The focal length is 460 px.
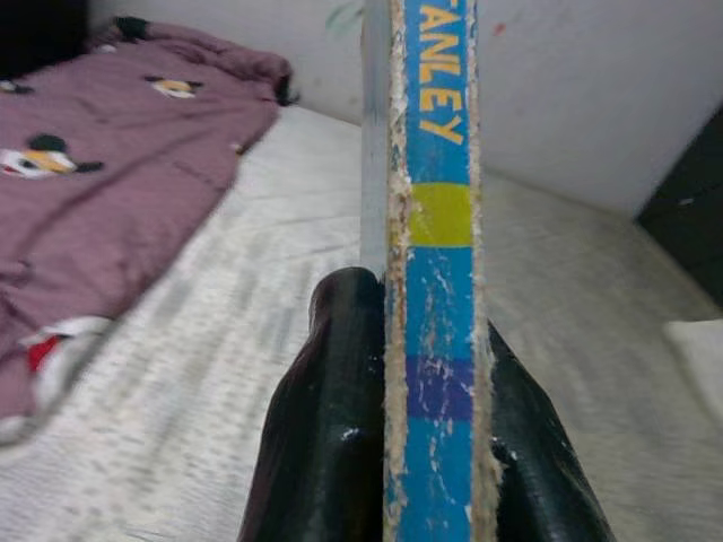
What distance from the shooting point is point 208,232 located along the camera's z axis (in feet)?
2.418

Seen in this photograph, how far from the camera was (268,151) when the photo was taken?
3.432 ft

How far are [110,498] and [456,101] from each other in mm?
449

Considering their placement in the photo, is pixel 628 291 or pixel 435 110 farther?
pixel 628 291

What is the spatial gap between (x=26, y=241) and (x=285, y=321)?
325 mm

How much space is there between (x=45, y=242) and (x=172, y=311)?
171 mm

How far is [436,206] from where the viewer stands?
61 mm

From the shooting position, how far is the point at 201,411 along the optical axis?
48.0 centimetres

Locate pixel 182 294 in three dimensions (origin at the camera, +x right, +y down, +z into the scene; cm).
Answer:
(-24.4, 3.2, 60.8)

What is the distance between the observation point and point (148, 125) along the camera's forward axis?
899 millimetres

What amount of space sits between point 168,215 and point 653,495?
30.68 inches

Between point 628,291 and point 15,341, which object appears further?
point 628,291

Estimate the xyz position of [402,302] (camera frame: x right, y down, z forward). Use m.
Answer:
(0.005, 0.004, 0.060)

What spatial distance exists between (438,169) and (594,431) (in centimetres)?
71.7

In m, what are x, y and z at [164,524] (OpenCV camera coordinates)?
(-0.170, 0.213, 0.384)

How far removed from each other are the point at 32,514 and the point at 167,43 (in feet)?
4.005

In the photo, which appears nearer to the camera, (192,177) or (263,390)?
(263,390)

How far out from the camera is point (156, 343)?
0.529 metres

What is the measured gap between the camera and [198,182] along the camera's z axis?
806 millimetres

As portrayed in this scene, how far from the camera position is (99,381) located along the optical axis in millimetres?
467

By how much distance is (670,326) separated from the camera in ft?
3.070

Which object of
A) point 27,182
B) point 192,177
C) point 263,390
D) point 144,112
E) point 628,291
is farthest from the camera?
point 628,291

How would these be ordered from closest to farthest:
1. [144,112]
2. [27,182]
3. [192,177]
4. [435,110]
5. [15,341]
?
[435,110], [15,341], [27,182], [192,177], [144,112]
